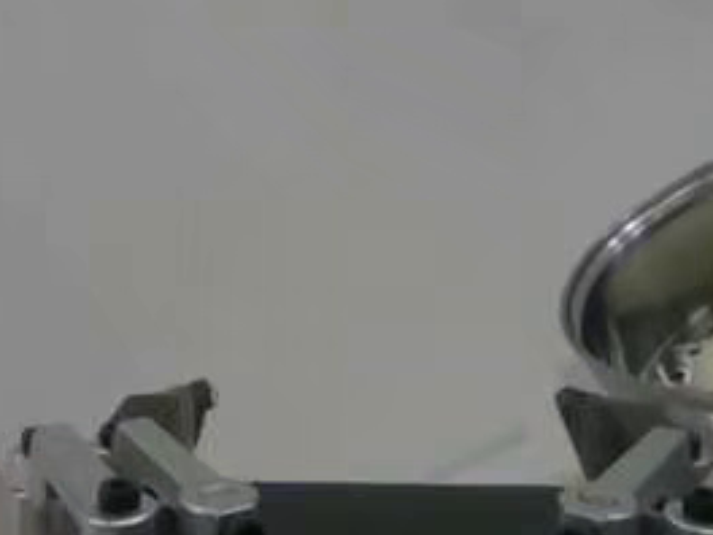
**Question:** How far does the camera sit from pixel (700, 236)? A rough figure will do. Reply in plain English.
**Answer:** Pixel (700, 236) lies at roughly 0.52 m from the camera.

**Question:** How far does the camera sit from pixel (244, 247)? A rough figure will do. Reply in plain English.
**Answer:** Pixel (244, 247) lies at roughly 0.74 m from the camera.

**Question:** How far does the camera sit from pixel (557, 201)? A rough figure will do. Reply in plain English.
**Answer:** Pixel (557, 201) lies at roughly 0.73 m from the camera.

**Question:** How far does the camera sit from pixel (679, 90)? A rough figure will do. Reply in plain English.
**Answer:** Pixel (679, 90) lies at roughly 0.70 m from the camera.

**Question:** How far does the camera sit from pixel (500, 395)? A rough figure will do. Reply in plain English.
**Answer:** Pixel (500, 395) lies at roughly 0.78 m from the camera.

